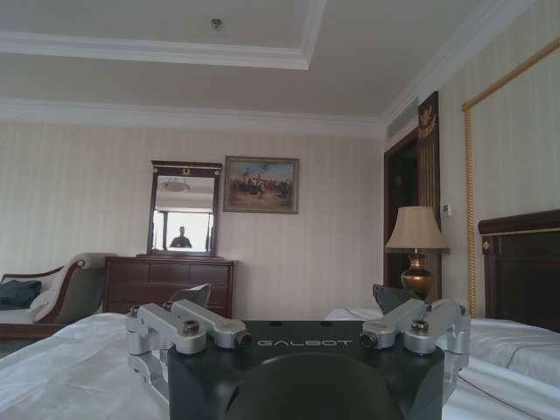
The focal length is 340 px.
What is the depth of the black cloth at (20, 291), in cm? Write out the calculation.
Real span ≈ 23.5 cm
Endpoints: (20, 281), (20, 308)
Span in the image = 308 - 281 = 27 px
Distance from the camera = focal length · real span / span in the image = 340 · 23.5 / 27 = 295.9 cm
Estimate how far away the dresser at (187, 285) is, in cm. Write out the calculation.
Real span ≈ 113.0 cm
Endpoints: (106, 282), (232, 287)
Span in the image = √((232 - 106)² + (287 - 282)²) = 126 px
Distance from the camera = focal length · real span / span in the image = 340 · 113.0 / 126 = 304.9 cm
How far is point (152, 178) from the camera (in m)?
3.65
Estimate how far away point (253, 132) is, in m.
3.77
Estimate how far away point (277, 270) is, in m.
3.60
